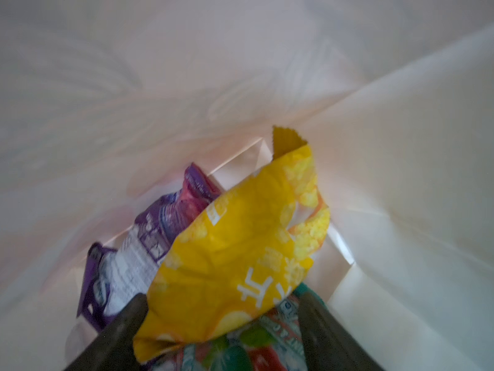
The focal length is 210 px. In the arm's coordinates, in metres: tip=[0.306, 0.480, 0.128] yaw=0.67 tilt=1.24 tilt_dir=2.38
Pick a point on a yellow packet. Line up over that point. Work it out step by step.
Yellow packet: pixel (236, 244)
Going straight down, the gripper lands at: (221, 301)
Gap right in the picture ≈ 0.012 m
Gap up in the picture ≈ 0.017 m
Picture right, in the arm's axes = (cos(yaw), sin(yaw)) = (cos(0.67), sin(0.67)) = (0.784, 0.621)
Picture up, in the arm's axes = (-sin(yaw), cos(yaw)) = (-0.621, 0.784)
Move = gap right * picture right + gap up * picture up = 0.012 * (0.784, 0.621) + 0.017 * (-0.621, 0.784) = (-0.001, 0.021) m
Target = tip + move = (0.306, 0.480) + (-0.001, 0.021) = (0.305, 0.501) m
Length of the move = sqrt((-0.001)^2 + 0.021^2) = 0.021 m
Lined up to begin with (within 0.02 m)? 0.021 >= 0.02, so no
